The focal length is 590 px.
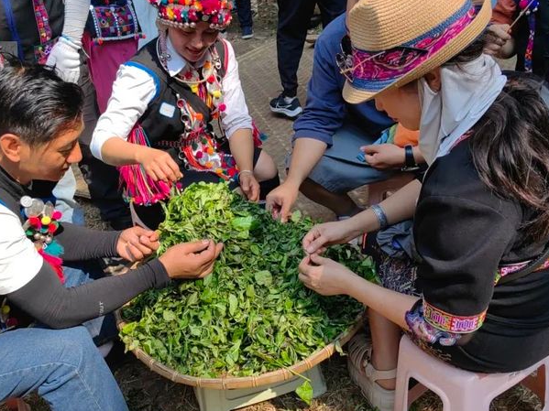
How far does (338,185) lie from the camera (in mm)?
3462

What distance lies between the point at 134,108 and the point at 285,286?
1190mm

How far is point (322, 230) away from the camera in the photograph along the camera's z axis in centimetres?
255

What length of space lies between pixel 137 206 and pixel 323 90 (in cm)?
124

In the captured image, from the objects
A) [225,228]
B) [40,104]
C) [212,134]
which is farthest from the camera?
[212,134]

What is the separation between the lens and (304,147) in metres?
3.27

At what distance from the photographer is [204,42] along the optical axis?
288cm

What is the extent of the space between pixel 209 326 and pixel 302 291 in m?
0.42

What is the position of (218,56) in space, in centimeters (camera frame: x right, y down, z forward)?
(-30, -81, 314)

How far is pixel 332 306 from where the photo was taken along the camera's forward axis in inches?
98.7

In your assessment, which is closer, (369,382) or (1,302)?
(1,302)

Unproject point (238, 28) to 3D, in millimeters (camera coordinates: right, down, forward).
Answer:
(-530, -2619, 8614)

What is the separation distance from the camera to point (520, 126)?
179 cm

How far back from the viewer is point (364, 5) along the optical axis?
179cm

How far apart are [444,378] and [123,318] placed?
1.37m

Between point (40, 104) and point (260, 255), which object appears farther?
point (260, 255)

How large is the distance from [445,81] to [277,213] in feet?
4.23

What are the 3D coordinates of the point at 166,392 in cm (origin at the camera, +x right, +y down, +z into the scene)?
(-55, 94, 294)

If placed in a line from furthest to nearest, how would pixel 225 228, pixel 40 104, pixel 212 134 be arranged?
pixel 212 134, pixel 225 228, pixel 40 104

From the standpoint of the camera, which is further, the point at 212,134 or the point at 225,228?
the point at 212,134

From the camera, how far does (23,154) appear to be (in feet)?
7.14

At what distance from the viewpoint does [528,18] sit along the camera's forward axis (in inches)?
118

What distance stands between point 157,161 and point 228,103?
76 centimetres
